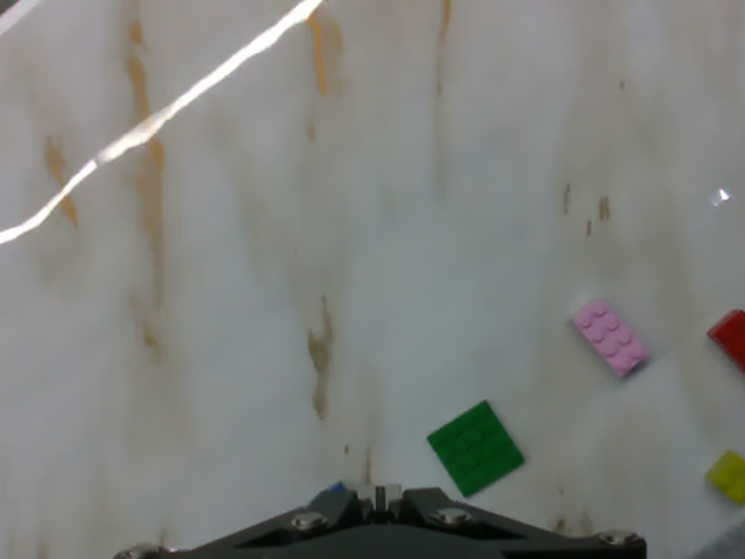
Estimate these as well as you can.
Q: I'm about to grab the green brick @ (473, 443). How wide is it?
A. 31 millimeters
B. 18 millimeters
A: A. 31 millimeters
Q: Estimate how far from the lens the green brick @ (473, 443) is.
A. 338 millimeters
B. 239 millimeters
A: A. 338 millimeters
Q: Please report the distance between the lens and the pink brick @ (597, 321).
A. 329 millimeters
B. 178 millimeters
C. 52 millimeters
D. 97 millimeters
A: A. 329 millimeters
